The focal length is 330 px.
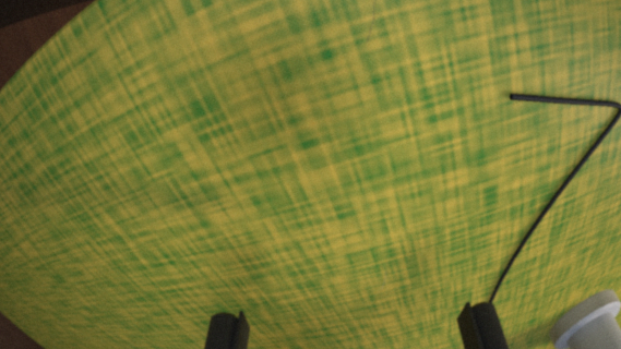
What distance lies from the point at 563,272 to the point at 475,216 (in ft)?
0.424

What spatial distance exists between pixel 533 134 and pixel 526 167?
0.019m

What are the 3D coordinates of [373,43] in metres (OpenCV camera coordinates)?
(0.023, -0.049, 0.113)

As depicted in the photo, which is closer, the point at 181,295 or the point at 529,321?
the point at 181,295

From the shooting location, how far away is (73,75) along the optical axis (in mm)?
118

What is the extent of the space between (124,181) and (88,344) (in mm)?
288

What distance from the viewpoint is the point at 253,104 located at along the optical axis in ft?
0.420

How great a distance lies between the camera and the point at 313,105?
128mm

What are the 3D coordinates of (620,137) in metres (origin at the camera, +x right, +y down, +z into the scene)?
(0.181, -0.021, 0.129)

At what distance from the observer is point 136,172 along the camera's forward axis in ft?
0.485

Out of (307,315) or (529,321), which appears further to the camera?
(529,321)

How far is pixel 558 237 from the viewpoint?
0.569 ft

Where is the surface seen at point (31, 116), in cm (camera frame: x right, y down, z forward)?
(-15.0, -3.1, 12.9)

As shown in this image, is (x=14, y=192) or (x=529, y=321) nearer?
(x=14, y=192)

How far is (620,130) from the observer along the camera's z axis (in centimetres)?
12.7

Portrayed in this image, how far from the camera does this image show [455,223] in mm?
164

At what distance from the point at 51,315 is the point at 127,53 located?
0.325 metres

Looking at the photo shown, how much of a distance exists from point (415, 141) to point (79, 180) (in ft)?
0.578

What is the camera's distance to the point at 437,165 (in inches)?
5.63

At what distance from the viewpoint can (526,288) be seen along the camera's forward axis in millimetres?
205
